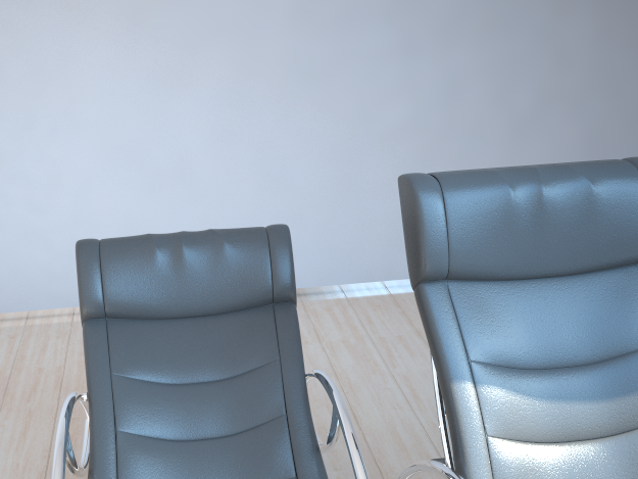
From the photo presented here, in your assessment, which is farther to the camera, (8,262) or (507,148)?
(507,148)

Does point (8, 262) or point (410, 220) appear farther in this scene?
point (8, 262)

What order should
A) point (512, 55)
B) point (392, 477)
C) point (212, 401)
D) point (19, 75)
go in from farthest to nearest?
point (512, 55), point (19, 75), point (392, 477), point (212, 401)

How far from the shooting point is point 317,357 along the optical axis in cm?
430

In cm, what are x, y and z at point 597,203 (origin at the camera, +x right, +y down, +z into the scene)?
(76, -10, 255)

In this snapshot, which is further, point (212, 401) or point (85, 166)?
point (85, 166)

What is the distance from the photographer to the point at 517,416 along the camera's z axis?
241cm

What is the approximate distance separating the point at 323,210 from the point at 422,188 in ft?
8.13

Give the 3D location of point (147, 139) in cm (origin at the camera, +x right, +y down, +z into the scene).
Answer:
(-89, -52, 465)

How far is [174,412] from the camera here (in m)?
2.75

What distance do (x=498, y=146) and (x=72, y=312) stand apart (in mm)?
2487

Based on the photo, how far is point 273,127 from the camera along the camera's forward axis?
4.75 metres

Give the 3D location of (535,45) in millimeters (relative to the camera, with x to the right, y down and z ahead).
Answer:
(1129, -1014, 4887)

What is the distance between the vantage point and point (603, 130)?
5.11 m

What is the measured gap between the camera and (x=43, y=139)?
14.9 feet

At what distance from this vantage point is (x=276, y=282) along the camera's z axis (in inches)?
119

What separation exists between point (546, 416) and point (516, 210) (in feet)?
1.82

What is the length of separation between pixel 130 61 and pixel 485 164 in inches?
78.1

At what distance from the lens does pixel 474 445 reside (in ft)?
7.67

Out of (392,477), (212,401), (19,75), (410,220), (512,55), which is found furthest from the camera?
(512,55)

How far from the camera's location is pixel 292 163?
4833mm

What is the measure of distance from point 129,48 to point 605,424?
302 cm

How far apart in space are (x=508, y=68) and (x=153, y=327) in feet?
9.03
